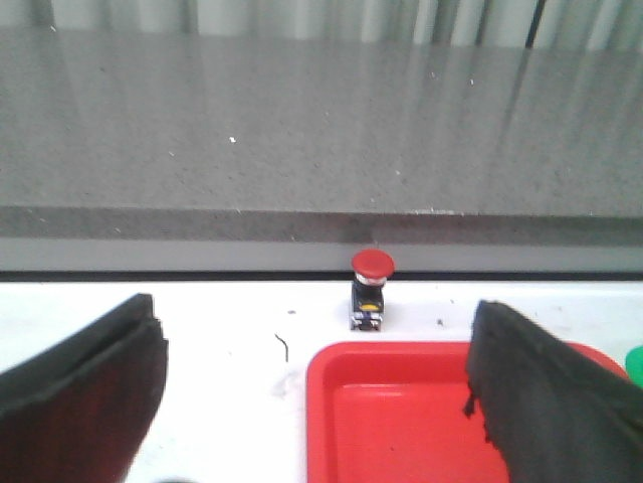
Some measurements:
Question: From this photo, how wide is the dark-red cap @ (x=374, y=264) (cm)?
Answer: 3.9 centimeters

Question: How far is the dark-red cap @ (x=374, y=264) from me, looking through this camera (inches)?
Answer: 17.8 inches

